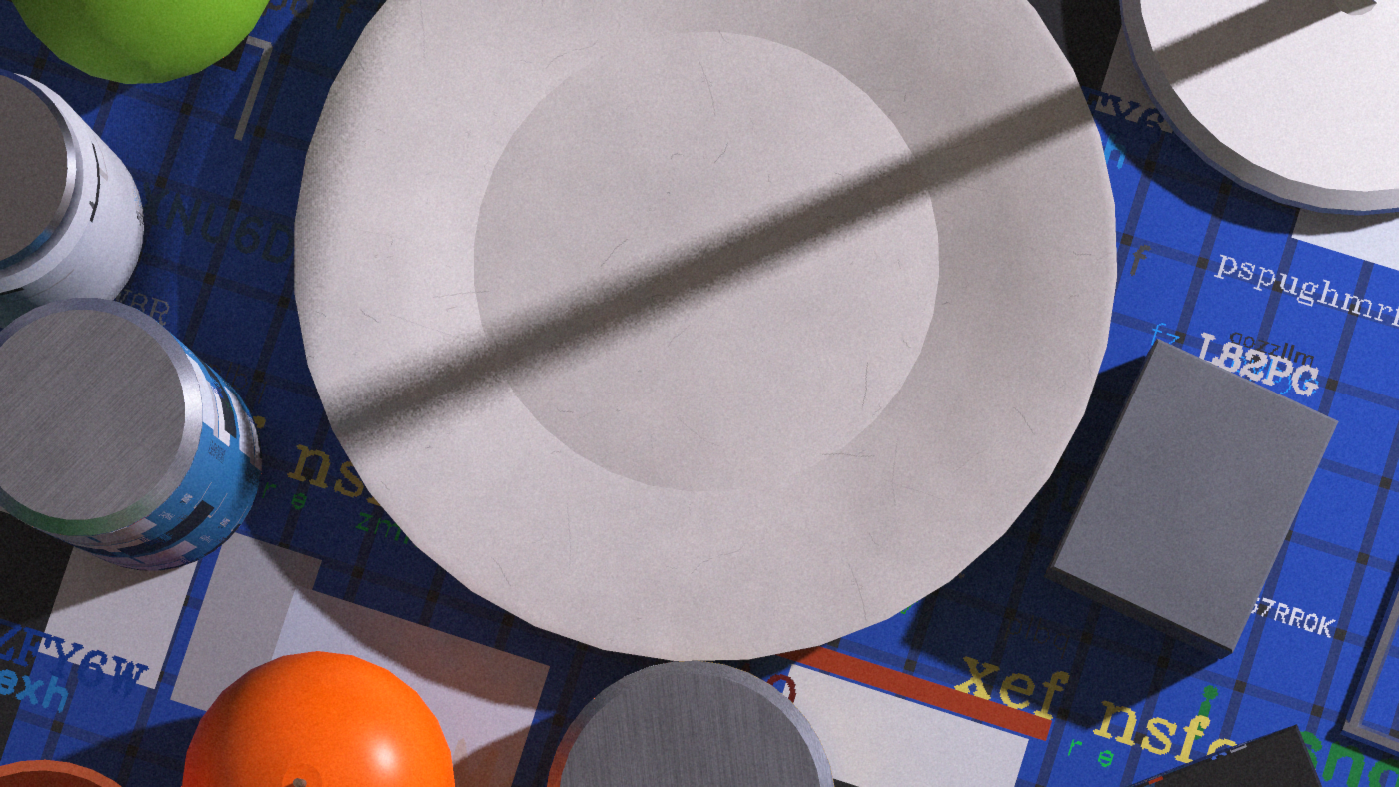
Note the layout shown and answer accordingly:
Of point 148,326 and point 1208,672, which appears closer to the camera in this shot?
point 148,326

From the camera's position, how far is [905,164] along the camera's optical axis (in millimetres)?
1159

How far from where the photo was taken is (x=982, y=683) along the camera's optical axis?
1142mm

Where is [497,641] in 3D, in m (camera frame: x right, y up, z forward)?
(-0.061, -0.075, 1.148)

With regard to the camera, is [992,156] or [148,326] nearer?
[148,326]

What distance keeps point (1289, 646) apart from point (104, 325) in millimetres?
366

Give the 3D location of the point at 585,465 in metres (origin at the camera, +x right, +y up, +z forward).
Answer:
(-0.035, -0.022, 1.149)

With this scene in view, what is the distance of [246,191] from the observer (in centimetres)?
116.8

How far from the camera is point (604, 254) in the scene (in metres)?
1.158

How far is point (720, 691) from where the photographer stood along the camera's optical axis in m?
1.109

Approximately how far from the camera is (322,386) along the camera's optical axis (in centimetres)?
113.6

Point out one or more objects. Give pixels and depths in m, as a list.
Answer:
- plate [704, 301]: 1.155 m

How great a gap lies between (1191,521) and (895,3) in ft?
0.599

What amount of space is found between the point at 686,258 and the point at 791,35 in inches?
2.99

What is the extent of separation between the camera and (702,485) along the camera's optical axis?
1148 mm

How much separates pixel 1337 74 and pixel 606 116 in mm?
222

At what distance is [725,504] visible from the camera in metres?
1.145
